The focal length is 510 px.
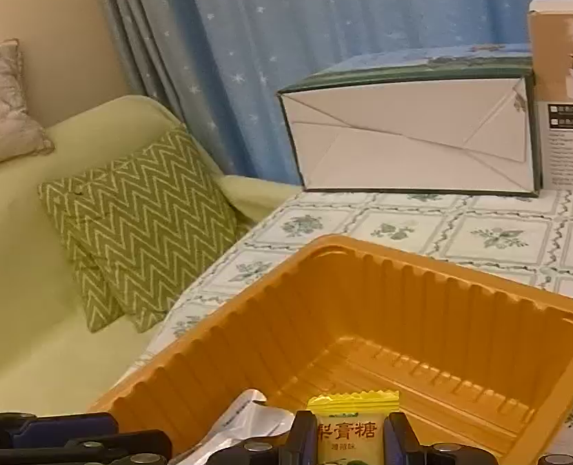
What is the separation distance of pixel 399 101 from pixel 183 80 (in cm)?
100.3

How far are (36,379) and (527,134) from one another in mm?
1070

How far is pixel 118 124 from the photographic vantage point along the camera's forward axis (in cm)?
129.8

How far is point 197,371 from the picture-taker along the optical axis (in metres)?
0.30

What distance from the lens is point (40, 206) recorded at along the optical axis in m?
1.15

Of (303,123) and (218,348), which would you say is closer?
(218,348)

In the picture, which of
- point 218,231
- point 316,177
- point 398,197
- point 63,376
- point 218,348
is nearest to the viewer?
point 218,348

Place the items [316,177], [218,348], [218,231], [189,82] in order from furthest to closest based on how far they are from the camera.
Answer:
[189,82] → [218,231] → [316,177] → [218,348]

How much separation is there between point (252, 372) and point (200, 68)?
117.2cm

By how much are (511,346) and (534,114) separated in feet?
0.88

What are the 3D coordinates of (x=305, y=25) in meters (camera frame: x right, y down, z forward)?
(0.031, -0.440, 1.036)

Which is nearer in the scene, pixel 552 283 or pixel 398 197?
pixel 552 283

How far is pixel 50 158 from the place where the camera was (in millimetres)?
1187

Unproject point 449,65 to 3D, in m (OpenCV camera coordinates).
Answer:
(0.163, -0.177, 0.499)

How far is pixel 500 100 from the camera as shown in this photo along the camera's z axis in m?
0.44

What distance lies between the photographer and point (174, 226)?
117.8cm

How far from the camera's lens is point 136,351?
1043 millimetres

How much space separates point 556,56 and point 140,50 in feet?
4.28

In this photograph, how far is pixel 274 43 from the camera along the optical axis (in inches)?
45.26

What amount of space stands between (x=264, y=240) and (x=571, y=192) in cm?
31.6

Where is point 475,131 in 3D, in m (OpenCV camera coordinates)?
(0.179, -0.101, 0.470)

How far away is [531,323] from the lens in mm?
249

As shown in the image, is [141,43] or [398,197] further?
[141,43]
